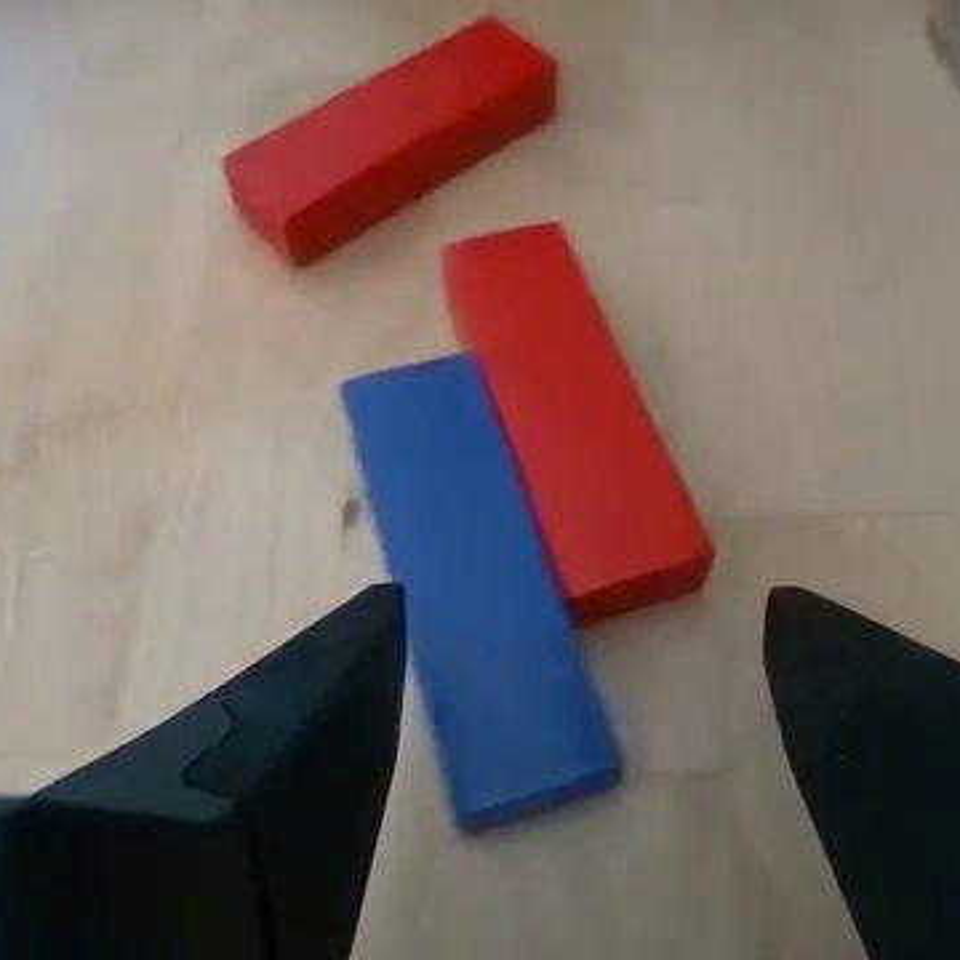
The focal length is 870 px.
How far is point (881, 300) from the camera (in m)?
0.177
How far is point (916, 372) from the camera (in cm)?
16.7
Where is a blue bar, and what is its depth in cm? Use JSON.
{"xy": [478, 593], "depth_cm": 13.2}
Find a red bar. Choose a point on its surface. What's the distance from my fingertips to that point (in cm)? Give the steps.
Where the fingertips would meet: pixel (585, 639), depth ~ 11.0 cm
Red bar: pixel (577, 412), depth ~ 14.6 cm
Forward = object depth - fingertip depth = 14.6 - 11.0 = 3.6 cm
Right of the fingertips ~ 0.2 cm
Down from the fingertips ~ -3.2 cm
Straight-line distance = sqrt(forward**2 + right**2 + down**2) = sqrt(3.6**2 + 0.2**2 + (-3.2)**2) = 4.8 cm
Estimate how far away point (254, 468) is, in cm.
15.8
